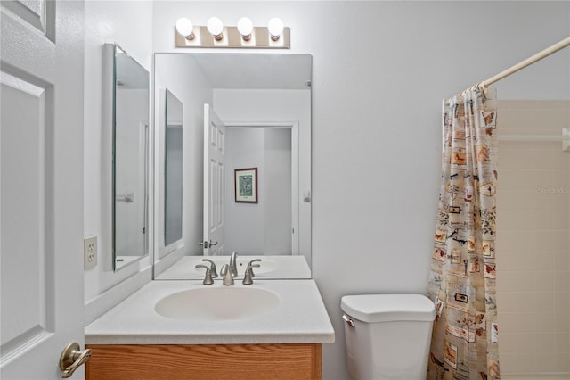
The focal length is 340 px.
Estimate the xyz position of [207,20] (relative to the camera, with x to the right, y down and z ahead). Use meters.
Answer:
(-0.39, -0.85, 1.71)

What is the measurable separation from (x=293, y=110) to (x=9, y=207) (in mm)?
1294

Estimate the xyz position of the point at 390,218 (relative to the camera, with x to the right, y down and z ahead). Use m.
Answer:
(0.54, 0.14, 1.73)

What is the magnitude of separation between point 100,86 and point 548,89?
214 centimetres

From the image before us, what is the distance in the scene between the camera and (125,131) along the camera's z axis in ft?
4.50

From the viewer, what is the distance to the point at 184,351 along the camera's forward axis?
1.12 m

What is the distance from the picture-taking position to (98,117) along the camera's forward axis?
1.23m

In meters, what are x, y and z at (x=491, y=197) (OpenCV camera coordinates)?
(0.87, 0.03, 1.44)

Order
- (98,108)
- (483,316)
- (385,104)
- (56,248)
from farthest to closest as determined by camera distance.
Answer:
(385,104)
(483,316)
(98,108)
(56,248)

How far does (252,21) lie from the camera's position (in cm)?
172

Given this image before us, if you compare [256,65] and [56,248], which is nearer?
[56,248]

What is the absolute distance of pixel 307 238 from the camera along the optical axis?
172cm

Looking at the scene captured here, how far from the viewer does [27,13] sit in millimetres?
659

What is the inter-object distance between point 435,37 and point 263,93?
923 mm

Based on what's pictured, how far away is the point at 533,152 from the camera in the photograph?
1.82 metres

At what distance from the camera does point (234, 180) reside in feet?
5.58

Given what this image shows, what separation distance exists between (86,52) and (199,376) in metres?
1.15

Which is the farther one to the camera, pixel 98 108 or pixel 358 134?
pixel 358 134

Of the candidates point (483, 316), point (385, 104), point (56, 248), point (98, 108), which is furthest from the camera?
point (385, 104)

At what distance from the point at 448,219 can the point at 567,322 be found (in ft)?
3.04

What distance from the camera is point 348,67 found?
5.65 ft

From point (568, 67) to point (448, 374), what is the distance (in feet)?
5.52

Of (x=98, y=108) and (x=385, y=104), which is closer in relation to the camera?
(x=98, y=108)
